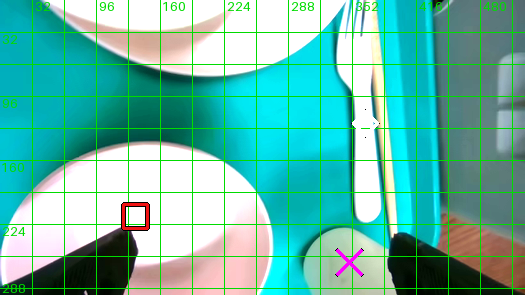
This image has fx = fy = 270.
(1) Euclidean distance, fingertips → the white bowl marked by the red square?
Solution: Approx. 4.2 inches.
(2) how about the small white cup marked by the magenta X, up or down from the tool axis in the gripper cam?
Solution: Down.
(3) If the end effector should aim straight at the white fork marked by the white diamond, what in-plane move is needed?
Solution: Right by 2.9 inches and up by 0.2 inches.
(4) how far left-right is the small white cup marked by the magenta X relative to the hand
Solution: Right by 2.2 inches.
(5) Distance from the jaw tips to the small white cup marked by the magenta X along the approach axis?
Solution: Approx. 1.9 inches.
